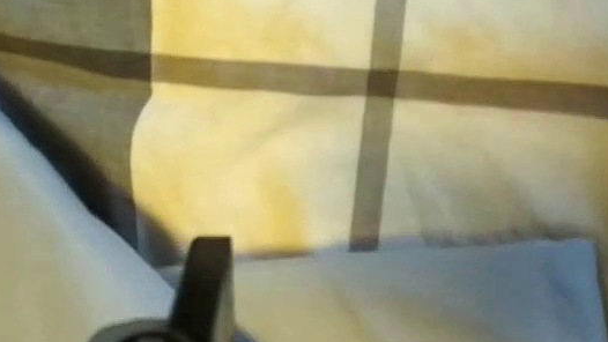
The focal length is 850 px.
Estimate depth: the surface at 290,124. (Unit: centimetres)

Depth: 25.9 centimetres.

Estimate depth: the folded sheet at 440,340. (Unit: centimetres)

Depth: 24.1 centimetres.

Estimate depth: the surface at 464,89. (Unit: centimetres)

Depth: 24.7 centimetres.

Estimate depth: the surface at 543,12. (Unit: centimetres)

Depth: 24.0 centimetres.

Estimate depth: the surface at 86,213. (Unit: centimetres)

Depth: 26.3 centimetres.

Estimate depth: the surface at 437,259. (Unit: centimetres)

Depth: 24.2 centimetres.

